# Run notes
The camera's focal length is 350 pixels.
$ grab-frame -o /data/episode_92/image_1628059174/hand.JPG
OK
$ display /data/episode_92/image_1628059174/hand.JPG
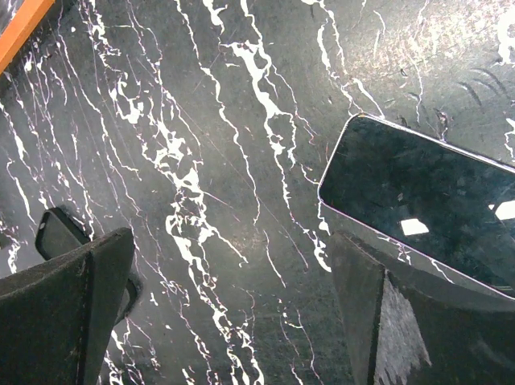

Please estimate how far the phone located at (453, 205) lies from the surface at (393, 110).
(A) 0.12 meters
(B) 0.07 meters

B

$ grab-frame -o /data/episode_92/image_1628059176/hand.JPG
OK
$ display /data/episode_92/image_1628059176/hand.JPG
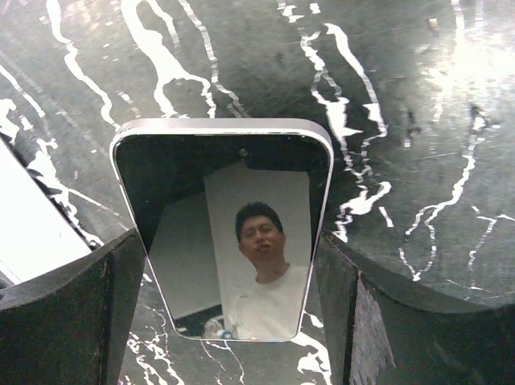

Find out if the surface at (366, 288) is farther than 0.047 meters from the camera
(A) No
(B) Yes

B

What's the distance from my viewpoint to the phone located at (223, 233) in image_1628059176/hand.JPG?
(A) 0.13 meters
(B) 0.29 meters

A

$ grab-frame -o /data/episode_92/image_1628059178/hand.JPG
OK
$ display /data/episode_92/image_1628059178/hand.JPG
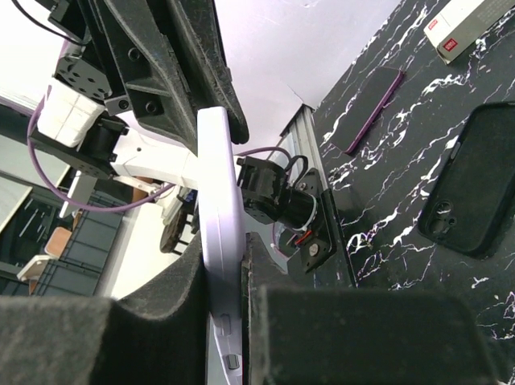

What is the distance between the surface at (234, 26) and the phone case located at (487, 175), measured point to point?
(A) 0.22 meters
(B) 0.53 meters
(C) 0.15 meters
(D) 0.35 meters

B

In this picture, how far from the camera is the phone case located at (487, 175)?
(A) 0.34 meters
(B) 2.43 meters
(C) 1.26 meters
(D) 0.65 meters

A

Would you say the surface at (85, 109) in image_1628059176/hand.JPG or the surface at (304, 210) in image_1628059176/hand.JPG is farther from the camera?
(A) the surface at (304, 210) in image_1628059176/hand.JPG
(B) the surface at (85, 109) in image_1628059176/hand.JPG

B

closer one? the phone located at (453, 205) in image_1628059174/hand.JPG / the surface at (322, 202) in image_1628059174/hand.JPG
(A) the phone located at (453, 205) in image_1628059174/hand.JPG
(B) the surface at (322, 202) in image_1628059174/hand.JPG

A

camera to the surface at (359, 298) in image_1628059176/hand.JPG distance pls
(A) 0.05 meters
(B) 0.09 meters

B

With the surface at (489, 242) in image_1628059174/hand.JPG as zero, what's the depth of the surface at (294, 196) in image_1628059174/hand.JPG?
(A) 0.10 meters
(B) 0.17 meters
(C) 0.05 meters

C

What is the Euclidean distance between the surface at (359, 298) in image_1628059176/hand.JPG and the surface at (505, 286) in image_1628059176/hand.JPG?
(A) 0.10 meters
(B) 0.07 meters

A

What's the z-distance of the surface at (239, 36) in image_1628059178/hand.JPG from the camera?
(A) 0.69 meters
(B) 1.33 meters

A

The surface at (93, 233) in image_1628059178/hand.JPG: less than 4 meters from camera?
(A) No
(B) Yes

B

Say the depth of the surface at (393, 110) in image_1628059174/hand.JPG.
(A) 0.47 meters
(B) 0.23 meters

B

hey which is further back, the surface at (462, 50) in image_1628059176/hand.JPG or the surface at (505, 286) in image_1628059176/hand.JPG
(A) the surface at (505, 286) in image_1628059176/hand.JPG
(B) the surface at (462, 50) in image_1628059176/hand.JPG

A

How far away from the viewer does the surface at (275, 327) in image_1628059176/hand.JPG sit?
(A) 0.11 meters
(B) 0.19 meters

B

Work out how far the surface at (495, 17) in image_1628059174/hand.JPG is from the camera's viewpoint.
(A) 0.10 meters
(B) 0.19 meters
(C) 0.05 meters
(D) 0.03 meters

B

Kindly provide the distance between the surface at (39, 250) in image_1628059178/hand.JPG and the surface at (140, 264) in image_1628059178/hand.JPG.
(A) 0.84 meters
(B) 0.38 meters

A

